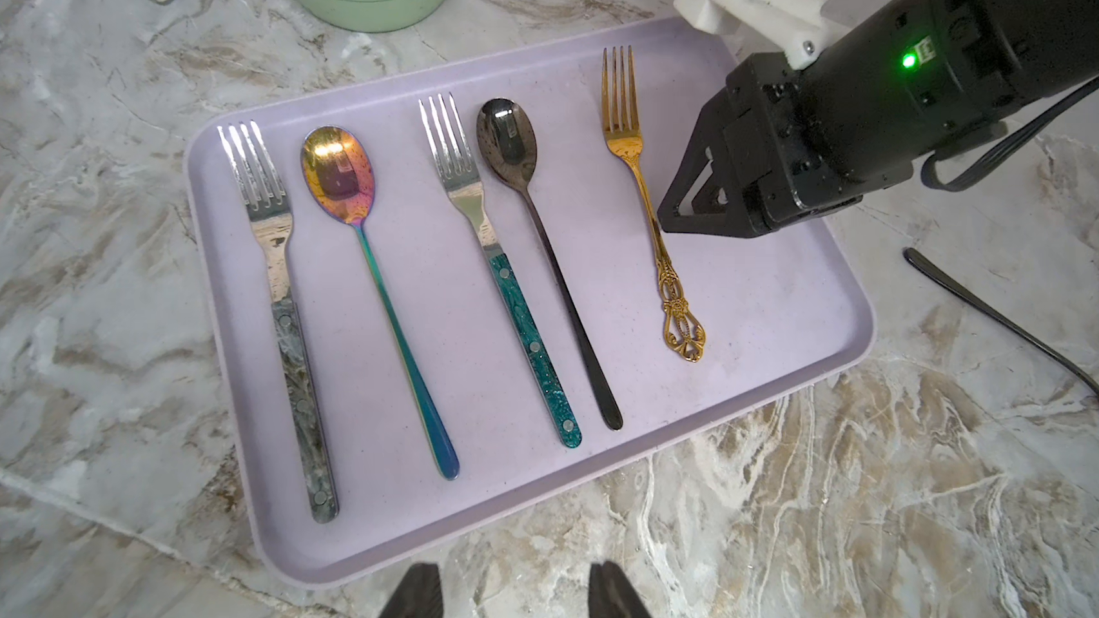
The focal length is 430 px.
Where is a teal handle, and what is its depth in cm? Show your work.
Position in the image: (535, 349)
Opposite edges: (495, 255), (575, 447)
Apparent size = sqrt((575 - 495)**2 + (447 - 255)**2) = 208 px
True size ~ 11.5 cm
Depth = focal length * true size / apparent size = 430 * 11.5 / 208 = 23.8 cm
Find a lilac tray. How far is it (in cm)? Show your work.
Position in the image: (780, 303)
Opposite edges: (416, 73), (586, 480)
Apparent size = sqrt((586 - 416)**2 + (480 - 73)**2) = 441 px
True size ~ 27.1 cm
Depth = focal length * true size / apparent size = 430 * 27.1 / 441 = 26.4 cm
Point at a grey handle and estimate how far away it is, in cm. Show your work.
Position in the image: (316, 462)
Opposite edges: (282, 298), (327, 521)
Apparent size = sqrt((327 - 282)**2 + (521 - 298)**2) = 227 px
True size ~ 11.5 cm
Depth = focal length * true size / apparent size = 430 * 11.5 / 227 = 21.8 cm
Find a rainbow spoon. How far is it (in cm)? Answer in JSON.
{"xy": [337, 167], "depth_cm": 25.5}
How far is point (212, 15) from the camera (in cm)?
29.9
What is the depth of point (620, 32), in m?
0.32
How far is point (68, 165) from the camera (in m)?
0.26
